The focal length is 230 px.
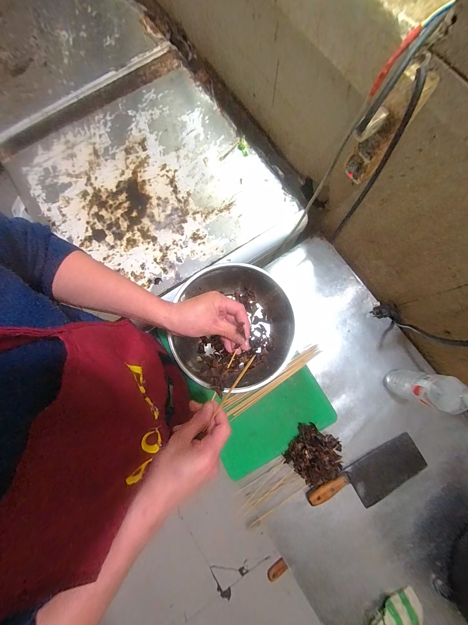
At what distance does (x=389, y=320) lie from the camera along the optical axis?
64.7 centimetres

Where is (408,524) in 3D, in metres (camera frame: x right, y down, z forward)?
(0.441, 0.535, 0.568)

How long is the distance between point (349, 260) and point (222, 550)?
1731 mm

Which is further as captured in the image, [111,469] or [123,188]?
[123,188]

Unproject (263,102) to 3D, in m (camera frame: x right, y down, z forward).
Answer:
(0.086, -0.608, 0.653)

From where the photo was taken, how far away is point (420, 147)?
36.2 cm

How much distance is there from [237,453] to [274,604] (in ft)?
4.517

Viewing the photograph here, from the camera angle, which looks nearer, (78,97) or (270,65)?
(270,65)

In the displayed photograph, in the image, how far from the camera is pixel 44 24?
871mm

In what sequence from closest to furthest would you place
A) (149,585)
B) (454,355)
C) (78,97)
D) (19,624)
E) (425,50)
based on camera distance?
(19,624) → (425,50) → (454,355) → (78,97) → (149,585)

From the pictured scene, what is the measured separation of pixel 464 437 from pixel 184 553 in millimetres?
1607

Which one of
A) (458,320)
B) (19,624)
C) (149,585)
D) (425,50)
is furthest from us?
(149,585)

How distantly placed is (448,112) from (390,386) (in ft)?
1.904

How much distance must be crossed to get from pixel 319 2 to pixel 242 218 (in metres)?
0.381

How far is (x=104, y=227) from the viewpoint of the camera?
2.139 ft

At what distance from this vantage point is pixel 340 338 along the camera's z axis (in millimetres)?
646

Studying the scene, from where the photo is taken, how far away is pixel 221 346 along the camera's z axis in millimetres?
642

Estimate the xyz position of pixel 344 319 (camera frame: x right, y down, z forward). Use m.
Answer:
(0.324, 0.020, 0.657)

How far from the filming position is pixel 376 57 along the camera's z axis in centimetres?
34.3

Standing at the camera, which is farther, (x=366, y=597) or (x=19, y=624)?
(x=366, y=597)

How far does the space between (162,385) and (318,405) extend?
17.25 inches

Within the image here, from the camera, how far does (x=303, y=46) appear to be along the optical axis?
1.472 feet

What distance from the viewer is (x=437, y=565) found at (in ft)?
1.756
